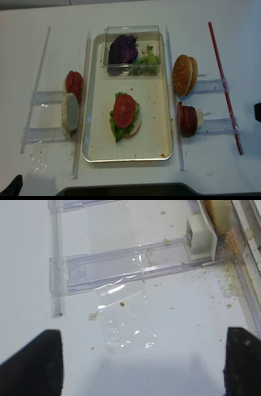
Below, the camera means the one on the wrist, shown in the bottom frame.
What depth would a depth sensor at the camera report for the spot at pixel [37, 287] (cm)? Digits only.
Answer: 30.7
What depth would a depth sensor at the camera report for the spot at pixel [144, 244] (cm)? Digits only.
Answer: 31.1
What depth would a depth sensor at the camera report for the spot at pixel [125, 202] (cm)? Digits only.
Answer: 33.7
What depth would a depth sensor at the camera report for the spot at pixel [7, 301] (cm)? Digits only.
Answer: 30.4
What depth would a depth sensor at the camera report for the spot at pixel [178, 269] (cm)? Digits only.
Answer: 29.4
What depth would a depth sensor at the camera report for the spot at pixel [73, 324] (cm)? Digits only.
Answer: 28.6
What's the distance to the spot at pixel [18, 380] from the camera position (cm)? Digits only.
Answer: 8.3
